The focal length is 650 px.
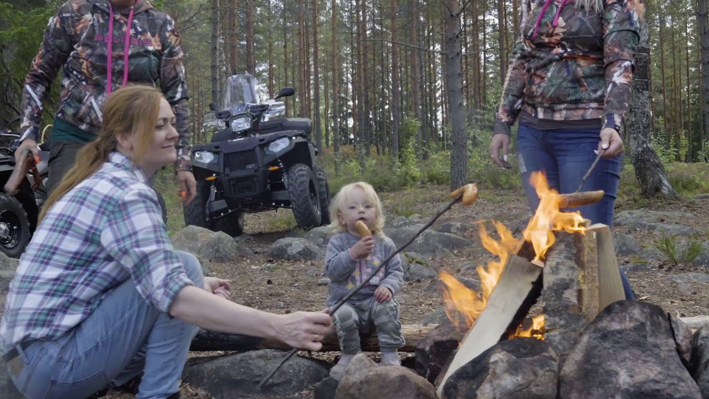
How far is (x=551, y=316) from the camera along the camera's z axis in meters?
2.67

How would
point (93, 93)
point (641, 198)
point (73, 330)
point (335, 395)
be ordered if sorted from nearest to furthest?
1. point (73, 330)
2. point (335, 395)
3. point (93, 93)
4. point (641, 198)

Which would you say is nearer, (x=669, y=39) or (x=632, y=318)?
(x=632, y=318)

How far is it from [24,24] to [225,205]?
472 cm

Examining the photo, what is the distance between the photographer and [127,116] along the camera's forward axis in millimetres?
2398

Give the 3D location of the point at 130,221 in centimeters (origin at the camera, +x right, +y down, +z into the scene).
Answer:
(-74, 7, 216)

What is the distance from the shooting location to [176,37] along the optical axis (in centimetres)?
407

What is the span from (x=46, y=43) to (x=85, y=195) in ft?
6.51

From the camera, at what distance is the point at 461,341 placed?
3.08 metres

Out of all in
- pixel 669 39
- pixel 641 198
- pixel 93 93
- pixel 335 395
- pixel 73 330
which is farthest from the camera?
pixel 669 39

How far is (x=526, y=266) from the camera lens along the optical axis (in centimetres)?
281

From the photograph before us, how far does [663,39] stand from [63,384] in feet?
159

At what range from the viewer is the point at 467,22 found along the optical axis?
3212cm

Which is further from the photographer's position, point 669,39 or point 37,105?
point 669,39

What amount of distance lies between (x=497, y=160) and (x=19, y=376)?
2.37m

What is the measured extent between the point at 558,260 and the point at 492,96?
18825 millimetres

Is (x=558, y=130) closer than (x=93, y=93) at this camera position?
Yes

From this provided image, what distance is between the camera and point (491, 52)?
125ft

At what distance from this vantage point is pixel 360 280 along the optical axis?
358 cm

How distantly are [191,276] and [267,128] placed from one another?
23.2ft

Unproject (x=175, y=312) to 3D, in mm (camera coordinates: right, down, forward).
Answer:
(-581, 365, 2107)

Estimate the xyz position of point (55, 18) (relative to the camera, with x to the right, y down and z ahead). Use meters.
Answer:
(-1.74, -1.05, 3.78)

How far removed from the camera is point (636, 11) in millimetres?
3037
